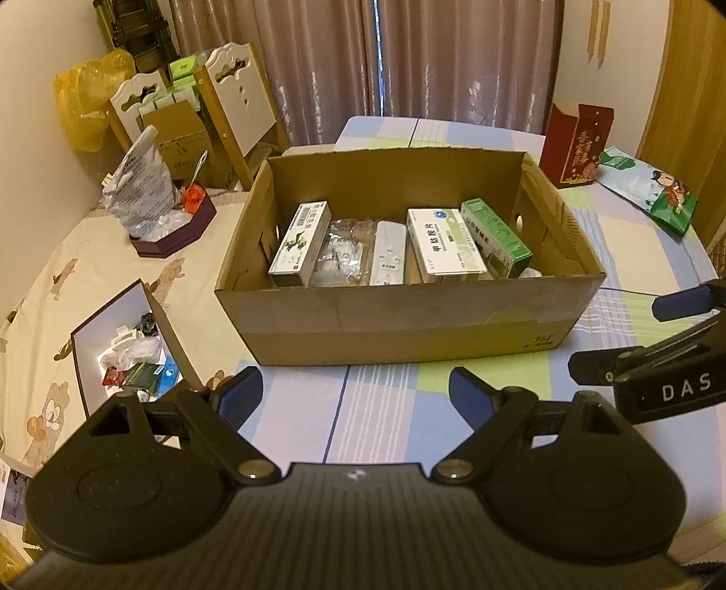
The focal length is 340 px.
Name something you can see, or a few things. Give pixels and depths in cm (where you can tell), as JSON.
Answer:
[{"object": "green carton", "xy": [497, 236], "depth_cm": 37.3}, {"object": "red paper bag", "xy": [576, 145], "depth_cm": 44.7}, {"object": "green-and-white snack bag", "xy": [649, 186]}, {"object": "plastic bag", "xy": [144, 190], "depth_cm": 89.7}, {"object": "white remote control", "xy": [388, 254], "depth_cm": 41.7}, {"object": "open cardboard box", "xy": [399, 322], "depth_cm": 28.2}]

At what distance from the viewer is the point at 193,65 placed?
39.39 inches

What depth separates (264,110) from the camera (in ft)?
3.775

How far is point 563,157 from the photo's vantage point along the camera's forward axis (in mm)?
475

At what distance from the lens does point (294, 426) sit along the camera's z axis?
1.007 feet

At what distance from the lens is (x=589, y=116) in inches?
15.90

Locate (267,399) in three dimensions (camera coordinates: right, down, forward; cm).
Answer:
(-9.0, 11.2, 32.7)

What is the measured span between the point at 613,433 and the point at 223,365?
2.298 feet

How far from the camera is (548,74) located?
3.626 feet

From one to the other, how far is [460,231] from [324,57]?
4.563 ft

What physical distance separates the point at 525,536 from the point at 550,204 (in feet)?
1.186

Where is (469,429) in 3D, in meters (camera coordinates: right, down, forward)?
(0.109, 0.133, 0.291)

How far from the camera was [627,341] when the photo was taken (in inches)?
12.68

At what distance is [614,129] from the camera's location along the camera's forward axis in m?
0.709

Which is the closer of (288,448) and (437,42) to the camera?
(288,448)

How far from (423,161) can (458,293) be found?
0.210 meters

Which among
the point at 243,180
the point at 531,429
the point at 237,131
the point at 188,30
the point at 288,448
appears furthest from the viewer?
the point at 188,30

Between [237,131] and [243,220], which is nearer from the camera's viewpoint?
[243,220]
